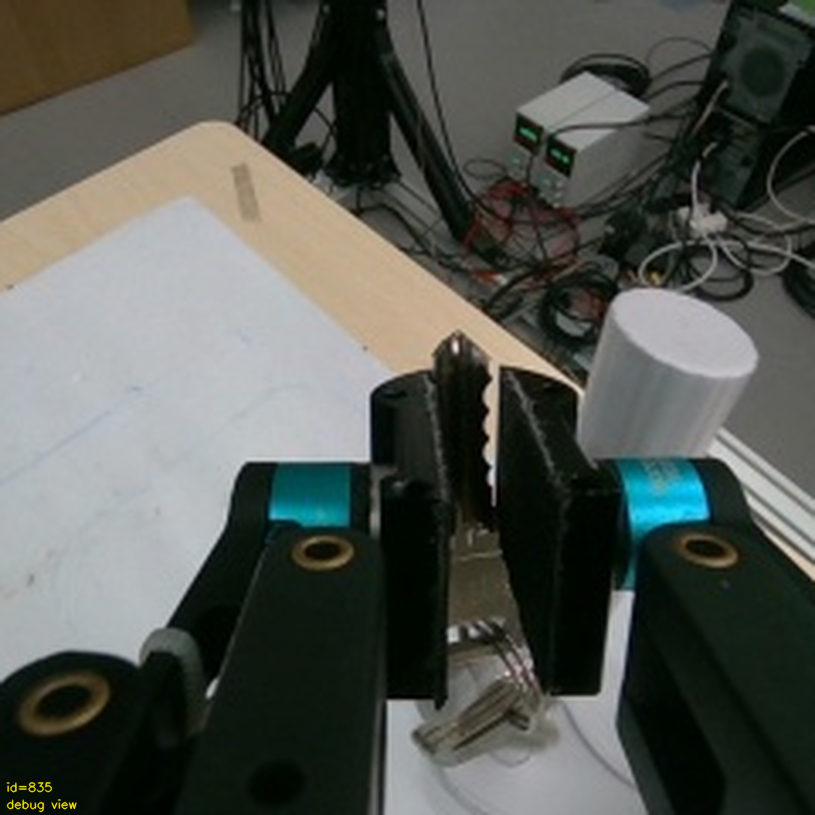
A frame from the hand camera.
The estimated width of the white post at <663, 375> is 2 cm.
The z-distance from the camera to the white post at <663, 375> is 9 cm.
